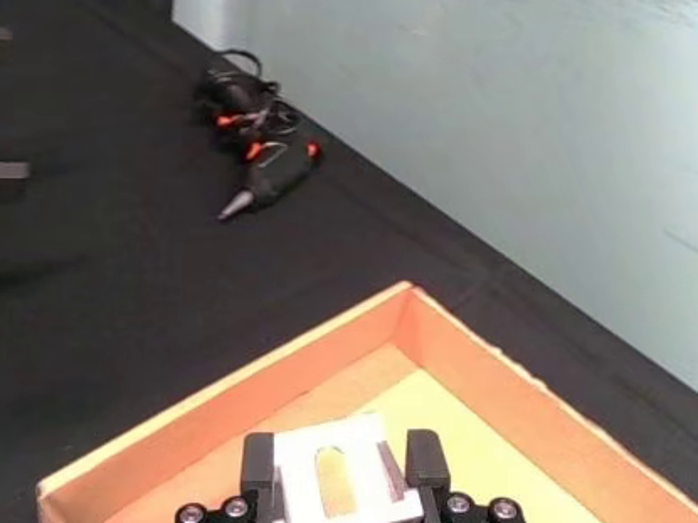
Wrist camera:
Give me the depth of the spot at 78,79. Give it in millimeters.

About 502 millimeters.

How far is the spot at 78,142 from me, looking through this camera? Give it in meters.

0.436 meters, roughly.

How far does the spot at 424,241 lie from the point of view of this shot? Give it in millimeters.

Close to 451 millimeters.

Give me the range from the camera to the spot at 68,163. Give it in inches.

I'd estimate 16.3 inches.

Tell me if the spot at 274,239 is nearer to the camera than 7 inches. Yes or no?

No

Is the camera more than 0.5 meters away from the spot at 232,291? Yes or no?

No

